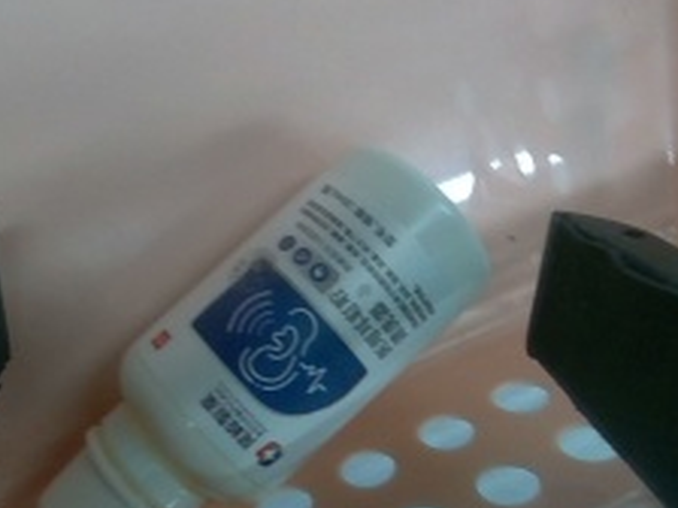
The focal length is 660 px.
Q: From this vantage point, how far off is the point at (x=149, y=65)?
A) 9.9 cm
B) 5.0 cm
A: A
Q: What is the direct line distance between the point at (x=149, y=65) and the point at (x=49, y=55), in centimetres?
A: 1.5 cm
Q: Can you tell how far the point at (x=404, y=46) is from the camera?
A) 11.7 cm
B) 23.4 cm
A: A
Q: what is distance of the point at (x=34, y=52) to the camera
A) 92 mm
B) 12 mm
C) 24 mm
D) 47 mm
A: A
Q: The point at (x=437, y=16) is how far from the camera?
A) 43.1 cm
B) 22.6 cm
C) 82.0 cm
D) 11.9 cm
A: D
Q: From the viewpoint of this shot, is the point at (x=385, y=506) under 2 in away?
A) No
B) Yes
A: A
